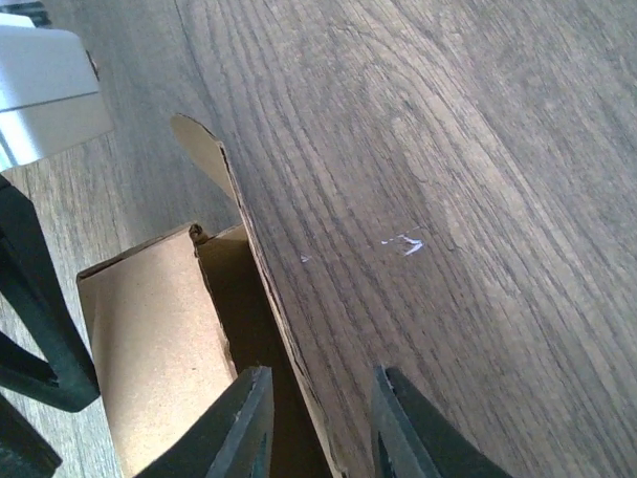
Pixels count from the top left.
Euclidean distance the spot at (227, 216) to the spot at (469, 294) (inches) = 5.9
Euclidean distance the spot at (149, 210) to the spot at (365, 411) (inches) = 7.1
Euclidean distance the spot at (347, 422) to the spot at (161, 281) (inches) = 5.1
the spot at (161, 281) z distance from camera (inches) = 5.8
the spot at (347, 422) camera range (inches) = 8.5
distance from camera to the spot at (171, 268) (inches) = 5.8
